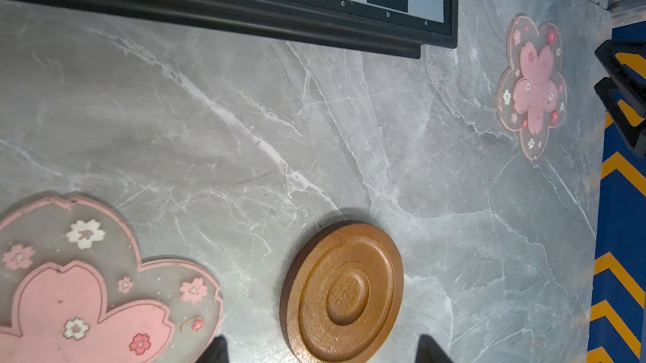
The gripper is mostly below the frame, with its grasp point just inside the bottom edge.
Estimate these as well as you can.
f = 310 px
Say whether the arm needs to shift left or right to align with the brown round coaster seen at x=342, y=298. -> Right.
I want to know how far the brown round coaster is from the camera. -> 24 centimeters.
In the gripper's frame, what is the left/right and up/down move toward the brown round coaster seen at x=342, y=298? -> Right 2 centimeters / down 10 centimeters.
